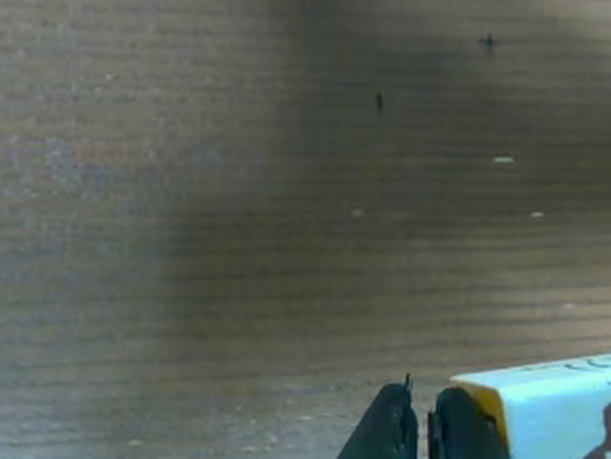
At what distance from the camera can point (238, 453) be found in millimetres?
169

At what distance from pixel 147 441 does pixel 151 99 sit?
0.272 ft

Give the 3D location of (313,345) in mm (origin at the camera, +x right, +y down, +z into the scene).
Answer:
(3, 29, 174)

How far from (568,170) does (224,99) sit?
0.322 feet

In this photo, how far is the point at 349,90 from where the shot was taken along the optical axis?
185mm

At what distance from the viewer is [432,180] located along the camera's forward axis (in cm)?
18.3

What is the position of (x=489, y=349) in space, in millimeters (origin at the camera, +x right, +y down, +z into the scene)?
(49, 32, 177)

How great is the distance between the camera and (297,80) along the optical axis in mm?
184

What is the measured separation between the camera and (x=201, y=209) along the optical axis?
0.582 ft

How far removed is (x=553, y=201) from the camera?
7.27 inches

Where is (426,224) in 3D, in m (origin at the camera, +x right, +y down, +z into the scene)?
(0.033, -0.001, 0.181)

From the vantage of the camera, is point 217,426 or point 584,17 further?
point 584,17

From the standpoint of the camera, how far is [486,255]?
18.1 cm

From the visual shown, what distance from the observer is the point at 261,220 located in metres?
0.18

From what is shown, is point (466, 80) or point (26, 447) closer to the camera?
point (26, 447)

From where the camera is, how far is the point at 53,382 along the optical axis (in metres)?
0.17

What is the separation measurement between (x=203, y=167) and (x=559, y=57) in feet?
0.35

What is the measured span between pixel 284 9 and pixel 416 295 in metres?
0.09

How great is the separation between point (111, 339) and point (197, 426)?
2.9 centimetres

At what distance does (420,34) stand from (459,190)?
4.7 centimetres
